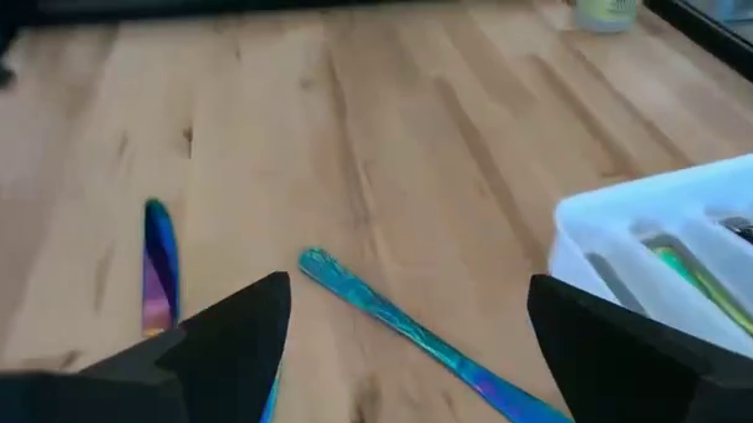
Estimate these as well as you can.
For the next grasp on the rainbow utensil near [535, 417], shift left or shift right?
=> Right.
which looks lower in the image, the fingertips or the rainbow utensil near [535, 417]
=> The rainbow utensil near [535, 417].
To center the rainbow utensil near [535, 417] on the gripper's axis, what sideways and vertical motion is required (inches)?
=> 2.8 inches to the right; 4.3 inches down.
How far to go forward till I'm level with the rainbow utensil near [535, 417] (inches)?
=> 2.4 inches.
